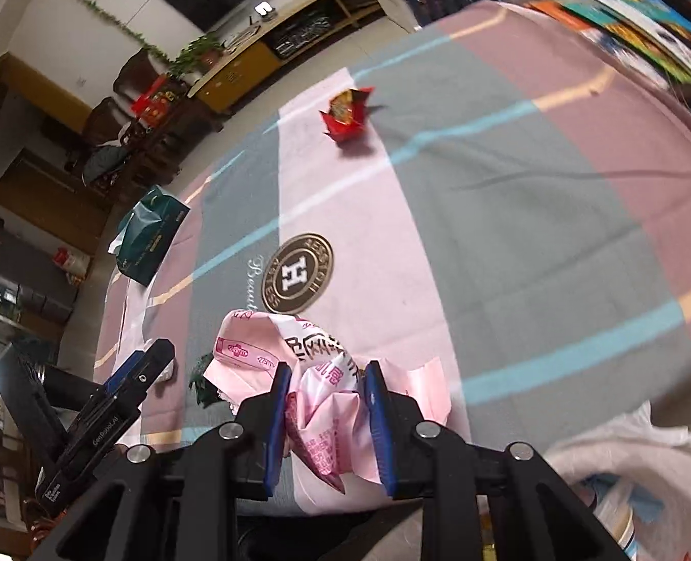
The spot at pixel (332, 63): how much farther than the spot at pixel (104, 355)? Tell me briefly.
By about 3.6 ft.
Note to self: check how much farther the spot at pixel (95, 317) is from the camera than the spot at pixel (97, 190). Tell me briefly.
Looks like 1.2 ft.
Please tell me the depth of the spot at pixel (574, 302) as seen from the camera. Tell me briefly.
It's about 0.5 ft away.
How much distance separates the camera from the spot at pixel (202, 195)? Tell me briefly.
About 1.6 ft.
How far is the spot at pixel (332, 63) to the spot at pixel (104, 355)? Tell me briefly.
Estimated: 6.3 ft.
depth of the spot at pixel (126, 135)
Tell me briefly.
Around 6.4 ft.
